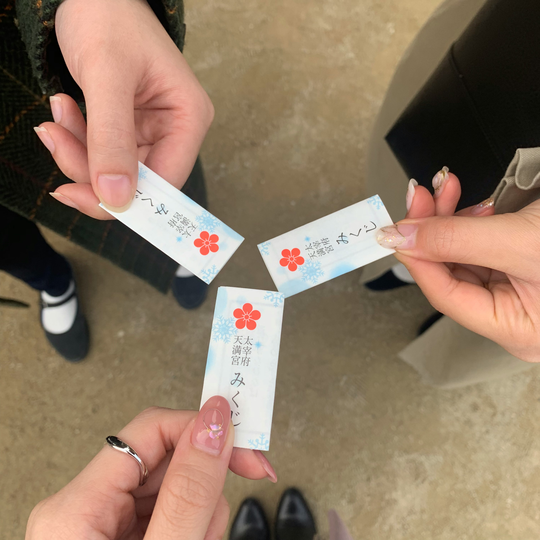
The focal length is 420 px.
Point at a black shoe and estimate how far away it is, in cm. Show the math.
Pixel: (73, 336)
Edge pixels: (72, 282), (75, 361)
Size in the image = √((75 − 72)² + (361 − 282)²) = 79 px
True size ≈ 16.7 cm
Distance from the camera = focal length × true size ÷ size in the image = 420 × 16.7 ÷ 79 = 88.8 cm
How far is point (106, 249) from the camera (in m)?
0.687
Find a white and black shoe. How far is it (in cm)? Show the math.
Pixel: (65, 323)
Edge pixels: (56, 296), (76, 361)
Size in the image = √((76 − 56)² + (361 − 296)²) = 68 px
True size ≈ 14.2 cm
Distance from the camera = focal length × true size ÷ size in the image = 420 × 14.2 ÷ 68 = 87.7 cm
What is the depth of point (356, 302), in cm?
95.3
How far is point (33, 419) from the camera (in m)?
0.866
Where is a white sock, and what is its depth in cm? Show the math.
Pixel: (59, 312)
Edge pixels: (50, 333), (72, 280)
Size in the image = √((72 − 50)² + (333 − 280)²) = 57 px
True size ≈ 12.0 cm
Distance from the camera = focal length × true size ÷ size in the image = 420 × 12.0 ÷ 57 = 88.4 cm
